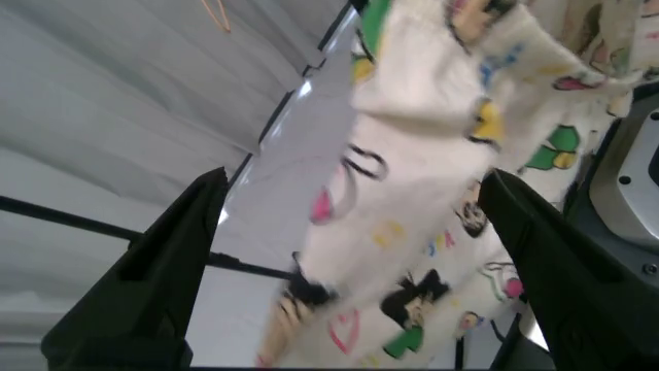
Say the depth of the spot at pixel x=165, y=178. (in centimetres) 148.0 centimetres or so.
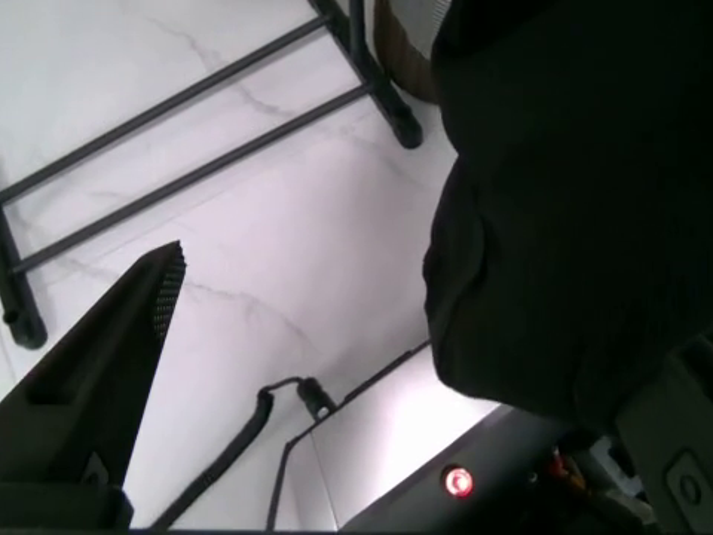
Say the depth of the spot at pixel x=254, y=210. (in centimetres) 81.2 centimetres or so.
